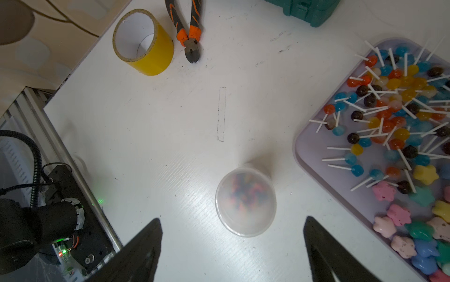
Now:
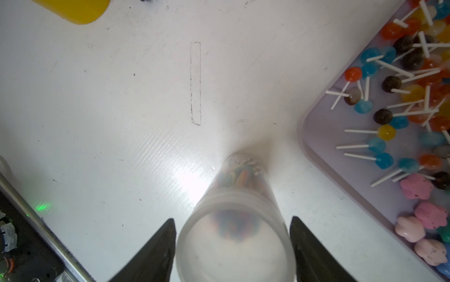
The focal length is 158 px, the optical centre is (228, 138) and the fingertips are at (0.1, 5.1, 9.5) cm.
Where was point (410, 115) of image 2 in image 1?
[371, 137]
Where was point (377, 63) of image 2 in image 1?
[345, 102]
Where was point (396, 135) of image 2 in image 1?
[364, 151]
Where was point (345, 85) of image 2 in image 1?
[324, 116]
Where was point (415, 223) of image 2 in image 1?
[387, 221]
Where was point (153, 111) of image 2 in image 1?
[191, 131]
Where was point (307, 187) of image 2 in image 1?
[302, 191]
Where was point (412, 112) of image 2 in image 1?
[372, 135]
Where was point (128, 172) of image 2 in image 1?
[169, 174]
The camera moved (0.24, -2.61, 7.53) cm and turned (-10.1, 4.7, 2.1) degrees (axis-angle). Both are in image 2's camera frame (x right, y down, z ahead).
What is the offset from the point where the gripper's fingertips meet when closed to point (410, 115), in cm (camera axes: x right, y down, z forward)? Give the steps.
In image 1: (371, 137)
Lens distortion: small
Corrected for the turn = (371, 137) rotated by (10.1, -4.7, -2.1) degrees = (351, 105)
Shift in x = 351 − 410 = -59 px
Pixels from centre = 351 − 228 = 123 px
Depth = (focal length × move right − pixels from centre × move ahead) ÷ shift = (158 × 0.24 − 123 × 7.53) ÷ (-59) = (37.92 − 926.19) ÷ (-59) = -888.27 ÷ (-59) = 15.1 cm
Right of the camera ≈ 17.4 cm
Down from the camera ≈ -2.0 cm
Offset = (right, down, depth) − fingertips = (17.4, -2.0, 15.1) − (0.1, 5.1, 9.5) = (17.3, -7.1, 5.6) cm
Is that point where the fingertips would close? no
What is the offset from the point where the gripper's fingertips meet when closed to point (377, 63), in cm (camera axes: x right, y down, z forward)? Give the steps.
In image 1: (345, 102)
Lens distortion: small
Corrected for the turn = (345, 102) rotated by (10.1, -4.7, -2.1) degrees = (330, 70)
Shift in x = 330 − 377 = -47 px
Pixels from centre = 330 − 228 = 102 px
Depth = (focal length × move right − pixels from centre × move ahead) ÷ shift = (158 × 0.24 − 102 × 7.53) ÷ (-47) = (37.92 − 768.06) ÷ (-47) = -730.14 ÷ (-47) = 15.5 cm
Right of the camera ≈ 14.7 cm
Down from the camera ≈ -6.8 cm
Offset = (right, down, depth) − fingertips = (14.7, -6.8, 15.5) − (0.1, 5.1, 9.5) = (14.6, -11.9, 6.0) cm
Is that point where the fingertips would close? no
